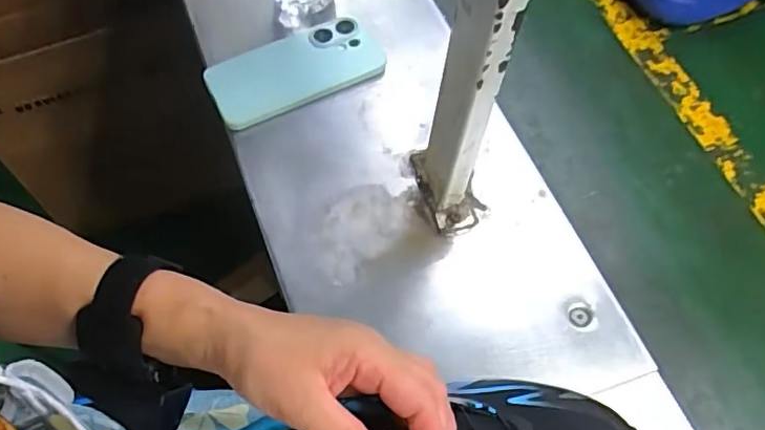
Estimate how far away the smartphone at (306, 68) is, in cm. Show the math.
Edge pixels: (215, 105), (375, 41)
Real span across the view ≈ 16.4 cm
Apparent span = √((375 − 215)² + (105 − 41)²) = 172 px
Focal length ≈ 590 px
Depth = focal length × real span ÷ apparent span = 590 × 16.4 ÷ 172 = 56.3 cm
